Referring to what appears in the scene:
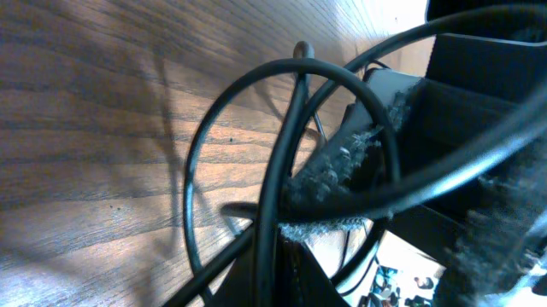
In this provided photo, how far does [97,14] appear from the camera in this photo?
89mm

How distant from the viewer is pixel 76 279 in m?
0.091

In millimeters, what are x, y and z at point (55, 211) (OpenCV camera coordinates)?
(-67, 17, 84)

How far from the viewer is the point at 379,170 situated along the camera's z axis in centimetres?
11.0

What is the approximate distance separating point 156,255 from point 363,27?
0.430 metres

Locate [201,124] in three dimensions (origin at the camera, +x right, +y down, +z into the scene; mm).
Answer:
(-34, -14, 128)

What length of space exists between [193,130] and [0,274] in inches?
3.15

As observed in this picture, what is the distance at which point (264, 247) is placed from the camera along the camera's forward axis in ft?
0.236

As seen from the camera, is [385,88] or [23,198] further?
[385,88]

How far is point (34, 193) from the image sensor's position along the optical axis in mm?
79

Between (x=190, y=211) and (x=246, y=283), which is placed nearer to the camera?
(x=246, y=283)

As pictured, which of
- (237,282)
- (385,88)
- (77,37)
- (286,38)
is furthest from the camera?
(286,38)

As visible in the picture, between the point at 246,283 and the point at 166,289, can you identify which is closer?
the point at 246,283

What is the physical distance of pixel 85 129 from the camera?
3.51 inches

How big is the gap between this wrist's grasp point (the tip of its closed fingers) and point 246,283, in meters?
0.031

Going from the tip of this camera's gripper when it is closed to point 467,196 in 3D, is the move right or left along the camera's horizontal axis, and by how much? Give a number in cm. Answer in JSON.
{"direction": "right", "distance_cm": 7.6}

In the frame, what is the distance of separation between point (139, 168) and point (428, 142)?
11.4 cm

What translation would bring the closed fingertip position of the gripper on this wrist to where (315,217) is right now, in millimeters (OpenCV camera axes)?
(12, -16, -18)

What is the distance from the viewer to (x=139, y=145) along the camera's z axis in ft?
0.351

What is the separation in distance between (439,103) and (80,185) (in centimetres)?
13.0

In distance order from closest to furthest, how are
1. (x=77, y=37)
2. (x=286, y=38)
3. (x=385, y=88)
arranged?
1. (x=77, y=37)
2. (x=385, y=88)
3. (x=286, y=38)

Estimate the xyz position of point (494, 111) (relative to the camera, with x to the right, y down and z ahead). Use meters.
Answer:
(0.076, -0.015, 0.096)

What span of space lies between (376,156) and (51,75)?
0.364 ft

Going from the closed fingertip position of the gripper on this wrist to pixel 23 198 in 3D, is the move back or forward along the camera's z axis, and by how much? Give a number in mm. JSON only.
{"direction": "back", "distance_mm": 19}

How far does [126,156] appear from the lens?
0.103 metres

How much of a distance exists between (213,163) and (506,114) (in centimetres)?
12.5

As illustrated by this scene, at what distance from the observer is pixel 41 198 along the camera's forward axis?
0.263 feet
